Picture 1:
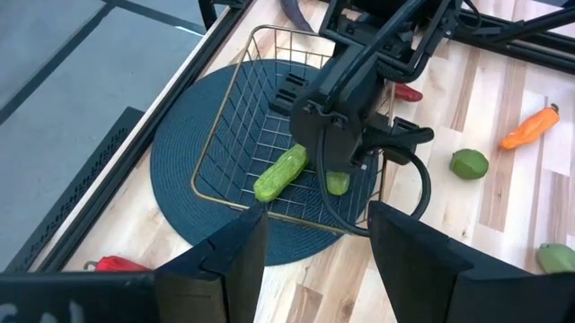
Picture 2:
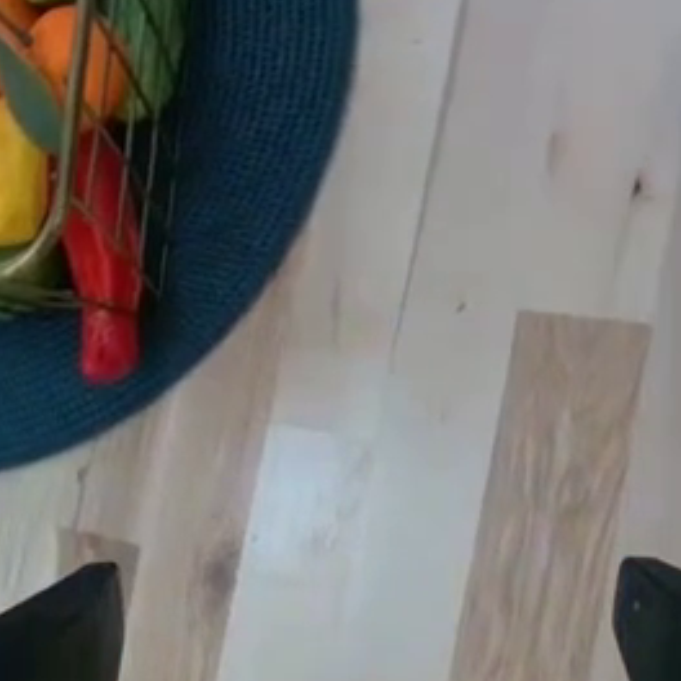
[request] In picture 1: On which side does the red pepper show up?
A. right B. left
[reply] B. left
